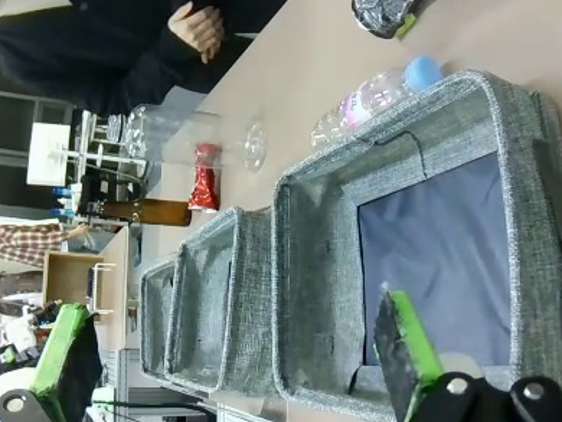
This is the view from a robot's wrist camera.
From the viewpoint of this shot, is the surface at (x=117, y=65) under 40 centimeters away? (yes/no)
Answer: No.
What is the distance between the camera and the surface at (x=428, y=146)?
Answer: 43.4 centimeters.
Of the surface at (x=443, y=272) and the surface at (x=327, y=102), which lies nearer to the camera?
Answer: The surface at (x=443, y=272).
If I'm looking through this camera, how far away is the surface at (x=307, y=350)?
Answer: 51.5 centimeters.
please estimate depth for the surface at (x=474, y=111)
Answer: 36.5 centimeters.
